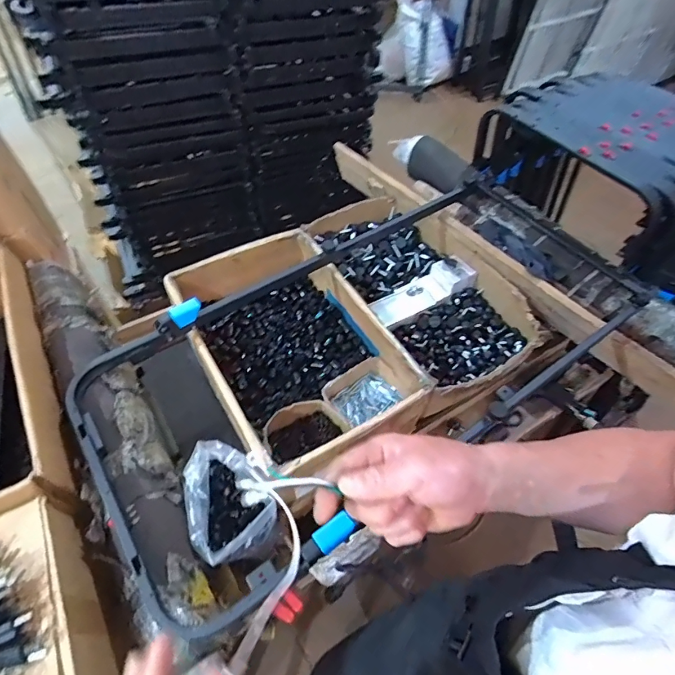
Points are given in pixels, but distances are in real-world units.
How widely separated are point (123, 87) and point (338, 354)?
1127 millimetres

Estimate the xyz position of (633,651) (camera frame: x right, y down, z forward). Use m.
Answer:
(0.190, 0.201, 0.281)

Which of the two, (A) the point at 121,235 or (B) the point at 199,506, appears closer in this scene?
(B) the point at 199,506

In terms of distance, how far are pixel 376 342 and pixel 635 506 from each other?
579mm

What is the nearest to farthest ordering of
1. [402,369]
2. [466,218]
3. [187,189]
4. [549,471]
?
[549,471], [402,369], [466,218], [187,189]

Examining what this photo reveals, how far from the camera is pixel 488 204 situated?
1126mm

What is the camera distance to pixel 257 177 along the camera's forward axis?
5.562 feet

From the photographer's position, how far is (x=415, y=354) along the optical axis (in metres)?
1.010

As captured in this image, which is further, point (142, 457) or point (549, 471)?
point (142, 457)

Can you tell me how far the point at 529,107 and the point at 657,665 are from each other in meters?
1.120

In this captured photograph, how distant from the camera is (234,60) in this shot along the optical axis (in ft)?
4.424

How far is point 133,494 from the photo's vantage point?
2.209 feet

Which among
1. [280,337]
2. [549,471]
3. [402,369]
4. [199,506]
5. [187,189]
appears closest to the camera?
[549,471]

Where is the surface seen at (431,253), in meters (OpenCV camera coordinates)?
(0.254, -0.225, 1.181)

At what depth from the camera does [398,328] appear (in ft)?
3.407

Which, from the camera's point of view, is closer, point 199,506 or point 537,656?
point 537,656

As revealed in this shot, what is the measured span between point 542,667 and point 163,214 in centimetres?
196.5

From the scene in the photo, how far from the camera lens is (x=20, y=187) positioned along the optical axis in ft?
3.376

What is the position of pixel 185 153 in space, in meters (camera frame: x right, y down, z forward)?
(-0.577, -0.699, 1.667)

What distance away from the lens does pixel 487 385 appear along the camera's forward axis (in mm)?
901

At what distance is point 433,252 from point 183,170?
1.106 meters

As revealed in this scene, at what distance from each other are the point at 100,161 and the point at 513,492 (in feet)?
5.163

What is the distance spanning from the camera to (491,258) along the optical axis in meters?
1.057
